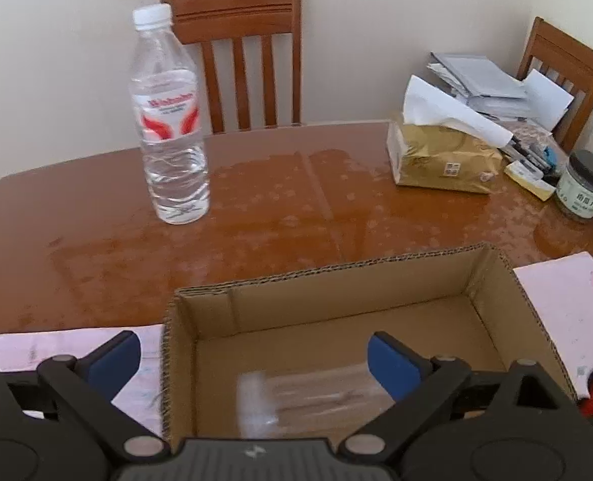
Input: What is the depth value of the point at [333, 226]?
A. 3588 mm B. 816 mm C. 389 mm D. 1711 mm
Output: C.
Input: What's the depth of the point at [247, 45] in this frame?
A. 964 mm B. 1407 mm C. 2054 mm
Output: A.
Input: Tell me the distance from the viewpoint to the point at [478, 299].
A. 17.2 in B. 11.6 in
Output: B.
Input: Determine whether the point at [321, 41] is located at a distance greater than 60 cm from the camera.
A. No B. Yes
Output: B.
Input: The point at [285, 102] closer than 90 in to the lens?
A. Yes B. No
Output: A.
